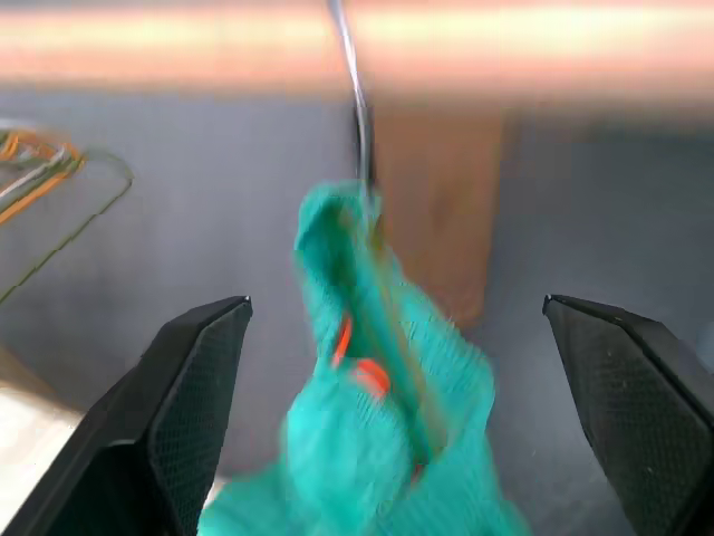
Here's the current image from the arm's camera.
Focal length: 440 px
What depth does the camera see the point at (488,241) at? Write numbers in words.
eighty-four centimetres
Of the point at (162,338) and the point at (386,393), is the latter farther from the camera?
yes
What depth would a depth sensor at the camera report for the point at (173,404)? Write numbers in words.
seven centimetres
How far away does the point at (576,314) sit from the point where this was shot? Write numbers in words.
nine centimetres
The point at (643,446) and the point at (559,338): which of them is farther from the lens?
the point at (559,338)
distance the point at (386,393) and the point at (488,241)
Write numbers in words.
seventy-eight centimetres
Now find how far the point at (576,314) is from the point at (162,338). Write numbers in words.
eight centimetres
How far is the point at (559,338) to the point at (643,446)? Write numbers in words.
three centimetres
